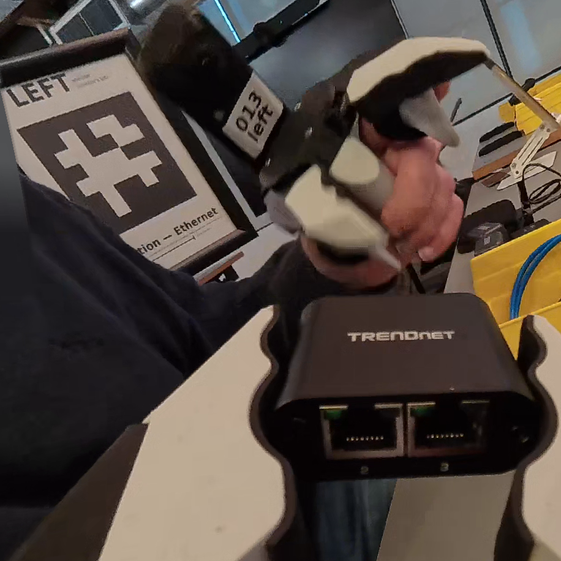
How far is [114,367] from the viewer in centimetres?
36.7

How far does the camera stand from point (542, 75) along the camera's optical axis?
440.8 centimetres

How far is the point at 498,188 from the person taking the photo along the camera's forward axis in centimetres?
141.4

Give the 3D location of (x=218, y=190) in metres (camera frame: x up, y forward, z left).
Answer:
(0.126, 0.826, 0.076)

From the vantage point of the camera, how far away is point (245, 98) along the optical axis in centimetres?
32.6

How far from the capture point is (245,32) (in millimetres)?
5223

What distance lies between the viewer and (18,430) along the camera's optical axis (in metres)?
0.31

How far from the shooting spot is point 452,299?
130mm

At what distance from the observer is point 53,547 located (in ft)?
0.24

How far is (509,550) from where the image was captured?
6.4 centimetres
